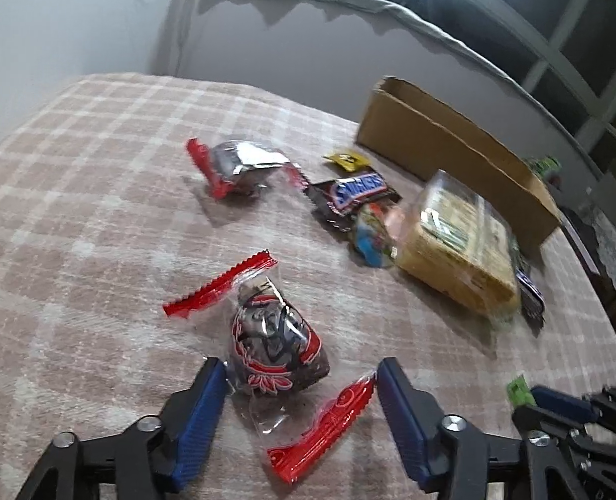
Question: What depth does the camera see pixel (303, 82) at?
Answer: 69.2 centimeters, roughly.

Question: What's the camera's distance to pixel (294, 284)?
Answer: The camera is 16.1 centimeters from pixel (294, 284).

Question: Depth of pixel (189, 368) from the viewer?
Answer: That's 11.3 centimeters.

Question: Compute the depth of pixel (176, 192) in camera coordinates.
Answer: Around 18.0 centimeters.

